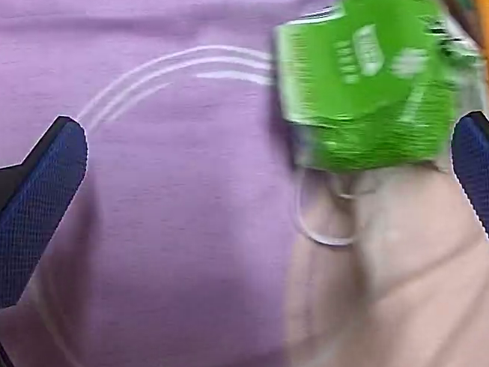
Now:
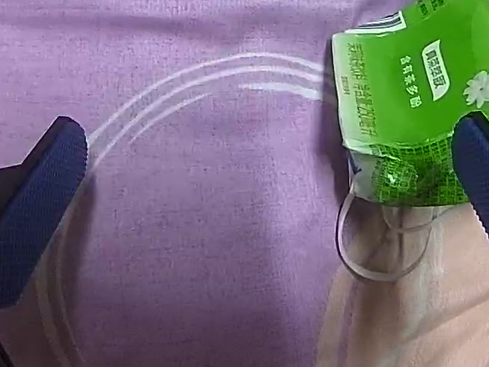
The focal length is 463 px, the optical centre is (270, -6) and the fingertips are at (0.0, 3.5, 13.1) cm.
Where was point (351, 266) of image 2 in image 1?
[309, 233]
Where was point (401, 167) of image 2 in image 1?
[339, 134]
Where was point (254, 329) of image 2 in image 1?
[224, 295]
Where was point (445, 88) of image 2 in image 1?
[380, 64]
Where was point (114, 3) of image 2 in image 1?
[81, 8]
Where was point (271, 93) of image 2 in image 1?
[223, 80]
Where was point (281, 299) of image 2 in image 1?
[246, 266]
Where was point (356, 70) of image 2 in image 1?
[298, 55]
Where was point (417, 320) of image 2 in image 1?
[377, 283]
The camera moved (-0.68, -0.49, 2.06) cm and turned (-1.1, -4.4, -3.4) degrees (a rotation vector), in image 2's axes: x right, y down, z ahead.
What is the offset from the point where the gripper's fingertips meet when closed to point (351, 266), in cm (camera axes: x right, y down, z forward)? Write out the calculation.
Match in image 1: (309, 233)
Lens distortion: too large to triangulate
Depth by eye ≈ 14.0 cm
Right of the camera ≈ 2.8 cm
Down from the camera ≈ 9.5 cm
From the fingertips = (right, down, depth) - fingertips = (2.8, 9.5, 14.0) - (0.0, 3.5, 13.1) = (2.8, 6.0, 0.9) cm
Would the fingertips close on that exact spot? no
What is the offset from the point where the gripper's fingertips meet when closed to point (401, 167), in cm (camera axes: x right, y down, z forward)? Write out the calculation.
Match in image 1: (339, 134)
Lens distortion: too large to triangulate
Depth by eye ≈ 12.5 cm
Right of the camera ≈ 3.9 cm
Down from the camera ≈ 5.1 cm
From the fingertips = (right, down, depth) - fingertips = (3.9, 5.1, 12.5) - (0.0, 3.5, 13.1) = (3.9, 1.6, -0.6) cm
Would the fingertips close on that exact spot? maybe
